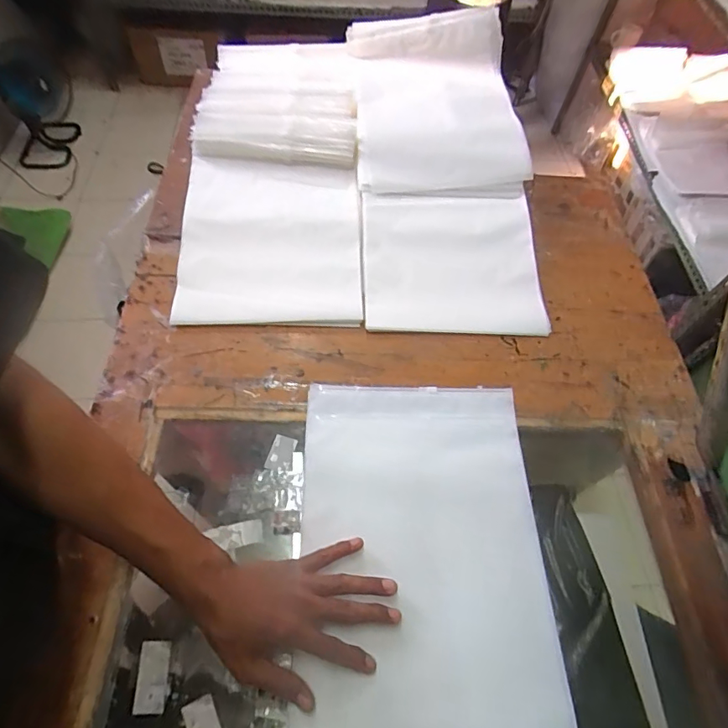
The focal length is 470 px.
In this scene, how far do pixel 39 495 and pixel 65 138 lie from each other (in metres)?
2.045

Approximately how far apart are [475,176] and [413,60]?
0.251 meters

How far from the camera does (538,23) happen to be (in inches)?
72.49

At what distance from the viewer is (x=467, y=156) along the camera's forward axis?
2.308 ft

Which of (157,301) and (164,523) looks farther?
(157,301)

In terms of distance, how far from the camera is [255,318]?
62.4 centimetres

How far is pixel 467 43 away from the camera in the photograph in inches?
29.99

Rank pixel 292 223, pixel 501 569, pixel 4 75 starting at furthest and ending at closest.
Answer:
pixel 4 75, pixel 292 223, pixel 501 569

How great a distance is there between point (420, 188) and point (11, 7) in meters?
1.909

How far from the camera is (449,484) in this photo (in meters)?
0.535

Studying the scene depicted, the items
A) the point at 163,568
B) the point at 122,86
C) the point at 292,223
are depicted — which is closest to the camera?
the point at 163,568

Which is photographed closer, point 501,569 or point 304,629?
point 304,629

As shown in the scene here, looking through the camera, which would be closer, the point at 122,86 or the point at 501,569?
the point at 501,569

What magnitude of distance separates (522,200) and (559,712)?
2.071 feet

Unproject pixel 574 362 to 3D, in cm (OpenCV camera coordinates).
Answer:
(27.6, -0.2, 61.8)

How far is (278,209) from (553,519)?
556 mm

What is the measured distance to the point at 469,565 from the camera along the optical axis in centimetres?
49.5

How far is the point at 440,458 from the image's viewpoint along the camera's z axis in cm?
54.7

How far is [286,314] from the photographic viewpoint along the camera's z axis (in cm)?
63.0

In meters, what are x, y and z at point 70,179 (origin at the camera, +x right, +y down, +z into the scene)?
(-1.177, -0.742, 1.889)

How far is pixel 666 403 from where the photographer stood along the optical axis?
590 millimetres

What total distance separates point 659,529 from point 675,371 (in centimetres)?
21.7

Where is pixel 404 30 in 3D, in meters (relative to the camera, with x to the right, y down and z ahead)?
(0.069, -0.568, 0.802)
